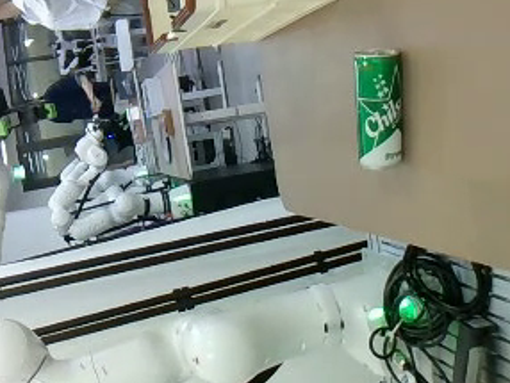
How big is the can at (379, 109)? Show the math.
True size ≈ 13.6 cm
Opposite edges: (376, 50), (382, 167)
Size in the image = √((382 - 376)² + (167 - 50)²) = 117 px
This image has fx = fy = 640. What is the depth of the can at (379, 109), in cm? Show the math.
Depth = focal length × true size / size in the image = 640 × 13.6 / 117 = 74.4 cm
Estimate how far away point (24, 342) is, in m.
0.856
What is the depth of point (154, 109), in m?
3.663
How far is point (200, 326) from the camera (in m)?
0.955
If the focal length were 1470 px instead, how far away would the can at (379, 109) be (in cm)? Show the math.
Depth = focal length × true size / size in the image = 1470 × 13.6 / 117 = 170.9 cm
